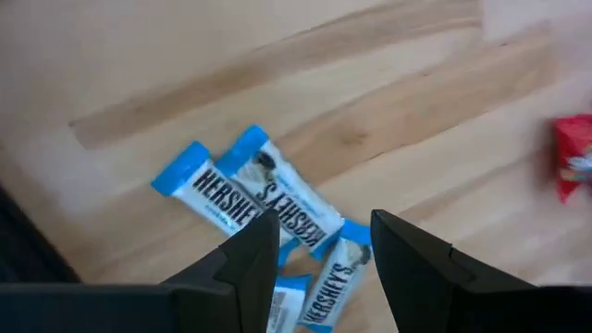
### how far sideways is the packet located at x=342, y=274 from the tool tip
Round it. Tell me briefly.
Probably 2 centimetres to the right.

### What is the remaining forward travel for the fingers to reach the packet located at x=342, y=274? Round it. Answer in a sentence.
It's 7 centimetres.

### In the picture from the camera on the wrist, what's the up/down difference between the packet located at x=342, y=274 and the gripper's direction line? Round it. Tell me briefly.
Target offset 8 centimetres down.

